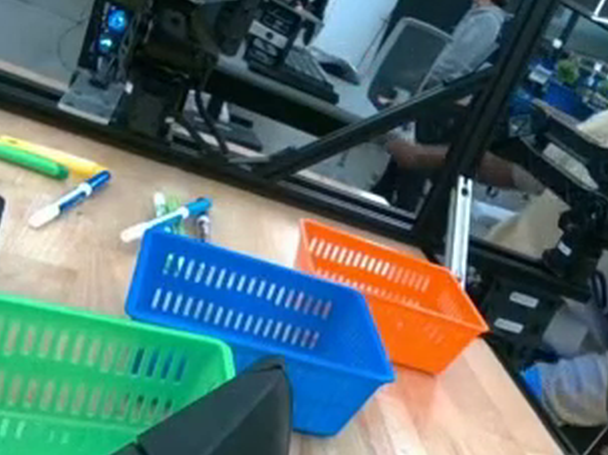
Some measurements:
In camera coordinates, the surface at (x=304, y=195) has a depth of 798 millimeters.
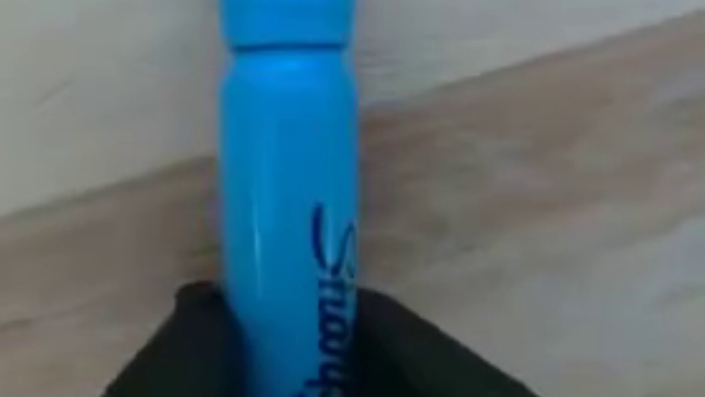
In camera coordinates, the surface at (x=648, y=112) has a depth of 105 millimeters.
